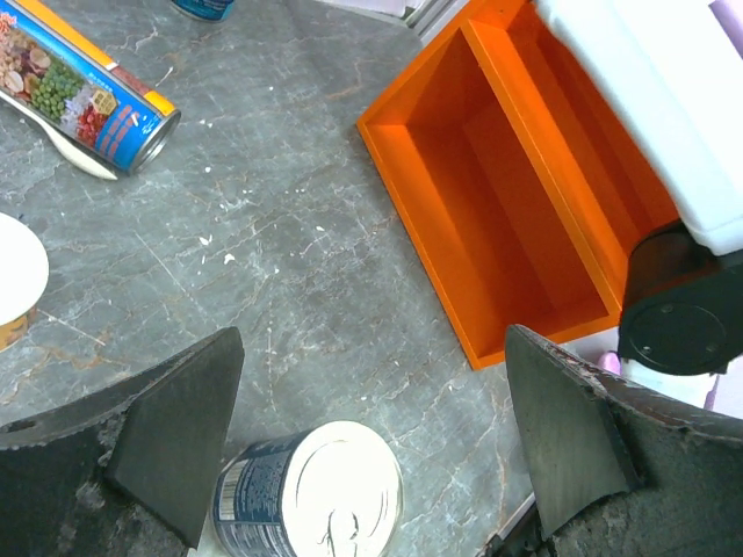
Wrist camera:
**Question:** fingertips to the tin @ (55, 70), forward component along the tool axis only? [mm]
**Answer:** about 226 millimetres

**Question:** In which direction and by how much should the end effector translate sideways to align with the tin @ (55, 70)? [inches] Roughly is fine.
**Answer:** 9 inches to the left

